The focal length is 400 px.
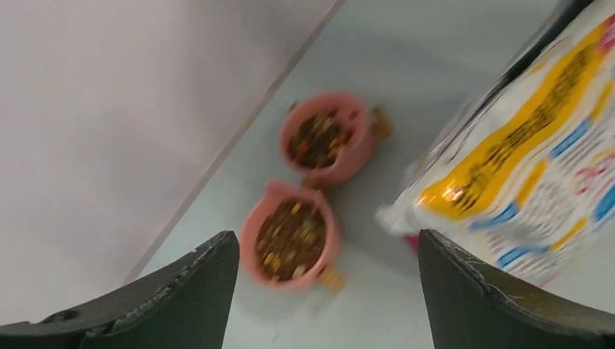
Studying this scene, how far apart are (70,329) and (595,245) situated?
1.551ft

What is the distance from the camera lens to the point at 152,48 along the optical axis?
1.785 ft

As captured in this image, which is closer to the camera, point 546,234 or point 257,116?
point 546,234

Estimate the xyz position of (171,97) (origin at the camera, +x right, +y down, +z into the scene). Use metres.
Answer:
(-0.194, -0.110, 0.592)

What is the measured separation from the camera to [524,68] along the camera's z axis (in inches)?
8.39

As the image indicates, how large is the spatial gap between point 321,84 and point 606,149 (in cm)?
45.6

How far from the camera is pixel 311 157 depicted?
1.795ft

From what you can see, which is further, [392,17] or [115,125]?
[392,17]

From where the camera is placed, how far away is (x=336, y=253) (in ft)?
1.610

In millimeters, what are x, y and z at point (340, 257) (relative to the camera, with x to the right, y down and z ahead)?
(43, 105, 506)

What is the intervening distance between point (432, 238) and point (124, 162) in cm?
54.1

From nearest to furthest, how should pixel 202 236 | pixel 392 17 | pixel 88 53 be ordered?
pixel 88 53 → pixel 202 236 → pixel 392 17

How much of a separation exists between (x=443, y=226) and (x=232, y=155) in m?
0.475

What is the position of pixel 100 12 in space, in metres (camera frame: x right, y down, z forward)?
(-0.240, -0.188, 0.485)

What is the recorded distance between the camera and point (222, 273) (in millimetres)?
128

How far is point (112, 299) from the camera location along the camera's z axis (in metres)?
0.088

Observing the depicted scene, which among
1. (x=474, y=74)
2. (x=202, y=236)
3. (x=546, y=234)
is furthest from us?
(x=202, y=236)

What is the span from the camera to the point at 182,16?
1.824 ft

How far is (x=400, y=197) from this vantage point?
0.234 m

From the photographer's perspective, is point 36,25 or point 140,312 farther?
point 36,25

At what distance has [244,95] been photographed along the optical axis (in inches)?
26.96

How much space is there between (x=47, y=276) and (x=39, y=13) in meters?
0.339

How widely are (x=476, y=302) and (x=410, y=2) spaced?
0.670 m
